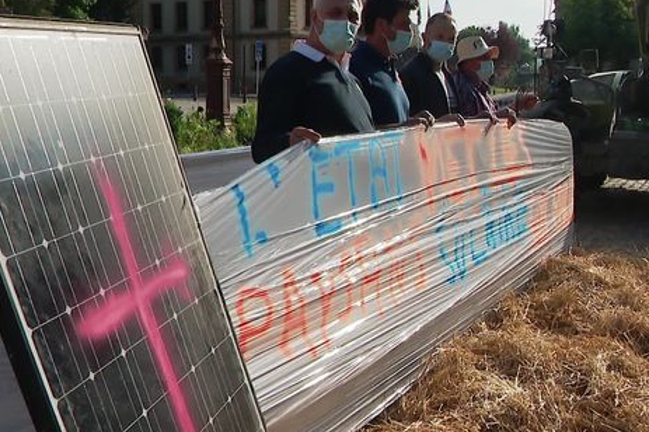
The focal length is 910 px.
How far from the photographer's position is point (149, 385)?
1.96 m

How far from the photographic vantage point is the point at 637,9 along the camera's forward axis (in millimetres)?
11044

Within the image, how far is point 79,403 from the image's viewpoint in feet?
5.48

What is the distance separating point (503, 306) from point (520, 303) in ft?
0.46

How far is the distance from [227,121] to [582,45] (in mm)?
24421

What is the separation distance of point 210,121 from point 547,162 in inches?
363

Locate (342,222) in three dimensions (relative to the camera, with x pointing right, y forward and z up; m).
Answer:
(0.07, 3.65, -0.03)

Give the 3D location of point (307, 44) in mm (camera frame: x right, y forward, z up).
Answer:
(-73, 3914, 741)

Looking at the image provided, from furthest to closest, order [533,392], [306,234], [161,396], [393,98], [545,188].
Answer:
[545,188] → [393,98] → [533,392] → [306,234] → [161,396]

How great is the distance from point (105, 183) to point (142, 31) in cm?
64

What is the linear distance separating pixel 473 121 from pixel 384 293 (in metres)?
1.80

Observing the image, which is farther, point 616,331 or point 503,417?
point 616,331

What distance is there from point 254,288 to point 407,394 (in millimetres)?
1390

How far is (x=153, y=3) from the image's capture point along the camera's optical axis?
2975 inches

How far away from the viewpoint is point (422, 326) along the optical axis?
435 cm

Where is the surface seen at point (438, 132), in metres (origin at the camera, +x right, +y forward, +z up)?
(0.60, 4.80, 0.44)

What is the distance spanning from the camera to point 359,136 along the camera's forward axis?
3809mm

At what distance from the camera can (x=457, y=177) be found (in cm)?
507

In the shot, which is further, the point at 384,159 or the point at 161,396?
the point at 384,159

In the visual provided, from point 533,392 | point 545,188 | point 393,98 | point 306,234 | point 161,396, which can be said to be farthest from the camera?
point 545,188

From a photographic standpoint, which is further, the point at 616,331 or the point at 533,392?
the point at 616,331

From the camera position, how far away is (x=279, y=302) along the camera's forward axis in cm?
319

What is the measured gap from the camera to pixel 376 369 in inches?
153
